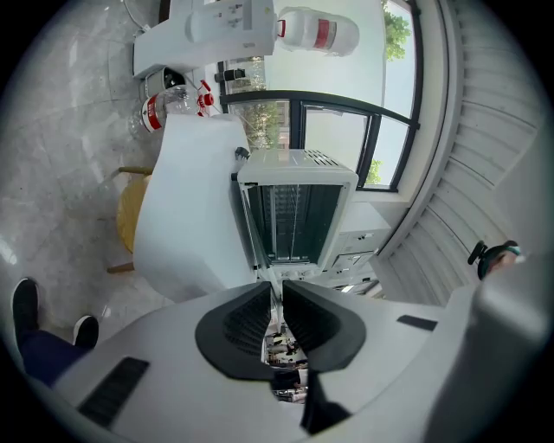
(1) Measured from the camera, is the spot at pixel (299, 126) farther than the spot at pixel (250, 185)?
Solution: yes
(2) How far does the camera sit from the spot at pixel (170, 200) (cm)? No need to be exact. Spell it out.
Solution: eleven centimetres
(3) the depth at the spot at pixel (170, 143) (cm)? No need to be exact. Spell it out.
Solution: ten centimetres
